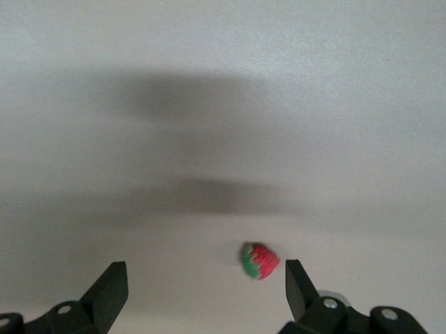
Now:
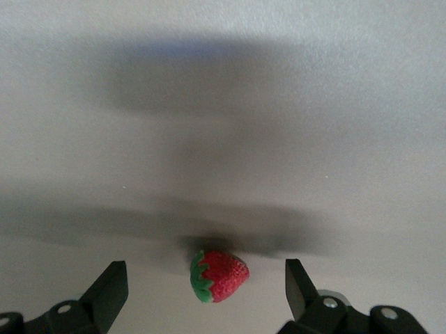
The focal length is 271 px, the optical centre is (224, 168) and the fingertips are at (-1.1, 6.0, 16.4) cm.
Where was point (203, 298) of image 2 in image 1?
[254, 275]
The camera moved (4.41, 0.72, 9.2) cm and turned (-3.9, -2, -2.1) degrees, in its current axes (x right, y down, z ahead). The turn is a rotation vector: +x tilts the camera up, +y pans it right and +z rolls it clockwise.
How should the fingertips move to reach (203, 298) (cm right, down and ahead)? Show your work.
In image 1: (254, 275)
Lens distortion: small
With the camera's turn undone = (254, 275) rotated by (3.9, 2, 2.1) degrees = (259, 256)
Parallax in x = 259 - 203 = 56 px
Pixels from centre = 259 - 224 = 35 px
Depth = (focal length × move right - pixels from centre × move ahead) / parallax = (271 × 4.41 - 35 × 9.2) / 56 = (1195.11 - 322) / 56 = 873.11 / 56 = 15.6 cm
Right of the camera ≈ -1.2 cm
Down from the camera ≈ 7.7 cm
Offset = (right, down, depth) - fingertips = (-1.2, 7.7, 15.6) - (-1.1, 6.0, 16.4) = (-0.1, 1.7, -0.8) cm
Between the fingers? maybe
